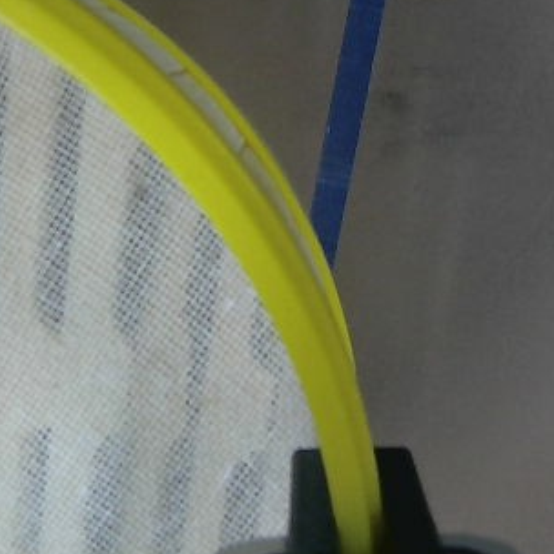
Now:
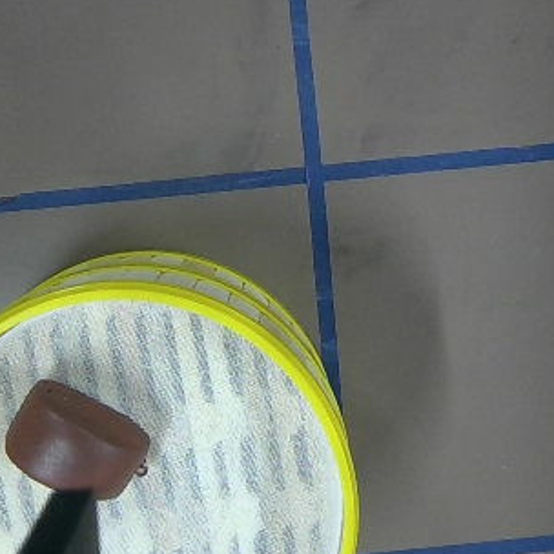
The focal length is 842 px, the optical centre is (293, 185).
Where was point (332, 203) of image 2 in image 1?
[399, 0]
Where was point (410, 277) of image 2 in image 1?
[506, 186]
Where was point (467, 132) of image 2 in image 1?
out of view
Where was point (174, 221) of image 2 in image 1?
out of view
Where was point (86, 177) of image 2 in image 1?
out of view
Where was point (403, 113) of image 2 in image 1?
out of view
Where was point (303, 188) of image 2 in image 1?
out of view
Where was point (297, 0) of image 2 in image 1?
out of view
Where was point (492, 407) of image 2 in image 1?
out of view
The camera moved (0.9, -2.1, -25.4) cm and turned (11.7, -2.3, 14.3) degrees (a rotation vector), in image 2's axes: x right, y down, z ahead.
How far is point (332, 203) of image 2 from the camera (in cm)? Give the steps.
Match in image 1: (399, 0)
Lens distortion: small
With the camera's turn undone = (399, 0) rotated by (-11.7, 2.3, -14.3) degrees = (403, 149)
Parallax in x = 403 - 332 = 71 px
Pixels from centre = 403 - 293 = 110 px
Depth = (focal length * move right - pixels from centre * move ahead) / parallax = (842 * 0.9 - 110 * (-25.4)) / 71 = (757.8 - (-2794)) / 71 = 3551.8 / 71 = 50.0 cm
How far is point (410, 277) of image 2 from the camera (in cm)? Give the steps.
Match in image 1: (506, 186)
Lens distortion: small
With the camera's turn undone = (506, 186) rotated by (-11.7, 2.3, -14.3) degrees = (561, 301)
Parallax in x = 561 - 410 = 151 px
Pixels from centre = 561 - 293 = 268 px
Depth = (focal length * move right - pixels from centre * move ahead) / parallax = (842 * 0.9 - 268 * (-25.4)) / 151 = (757.8 - (-6807.2)) / 151 = 7565 / 151 = 50.1 cm
